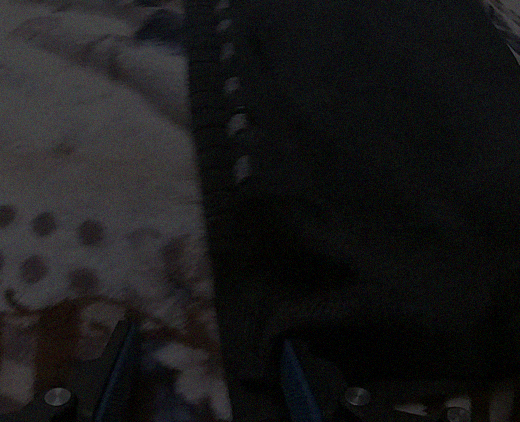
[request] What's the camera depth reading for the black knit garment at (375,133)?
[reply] Depth: 17 cm.
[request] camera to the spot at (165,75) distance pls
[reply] It's 17 cm away.
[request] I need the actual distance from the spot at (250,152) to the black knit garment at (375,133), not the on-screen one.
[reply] 7 cm
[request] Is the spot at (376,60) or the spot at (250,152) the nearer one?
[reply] Going with the spot at (250,152).
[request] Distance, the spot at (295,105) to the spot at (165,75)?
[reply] About 7 cm apart.
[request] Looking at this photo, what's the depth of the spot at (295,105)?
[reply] The spot at (295,105) sits about 18 cm away.
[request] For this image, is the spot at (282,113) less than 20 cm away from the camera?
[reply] Yes.
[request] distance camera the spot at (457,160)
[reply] Maybe 17 cm.
